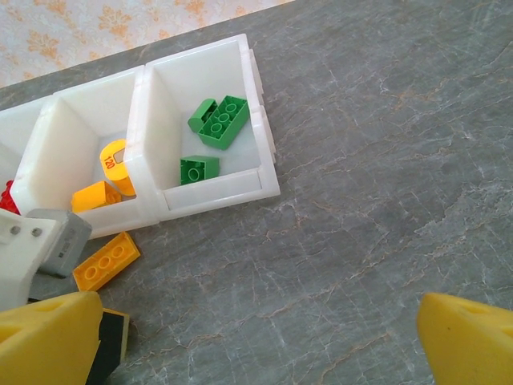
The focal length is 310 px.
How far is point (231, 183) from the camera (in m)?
0.29
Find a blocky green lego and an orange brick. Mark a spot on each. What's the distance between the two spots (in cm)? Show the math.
Blocky green lego: at (227, 120), depth ≈ 35.5 cm
Orange brick: at (98, 269), depth ≈ 31.0 cm
Gap across the image ≈ 20.0 cm
Depth gap = 35.5 - 31.0 = 4.5 cm
Distance = sqrt(gap across the image^2 + depth gap^2) = sqrt(20.0^2 + 4.5^2) = 20.5 cm
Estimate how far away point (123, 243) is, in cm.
32.0
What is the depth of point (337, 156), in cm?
32.4
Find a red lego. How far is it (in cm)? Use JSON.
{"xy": [4, 202], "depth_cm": 37.5}
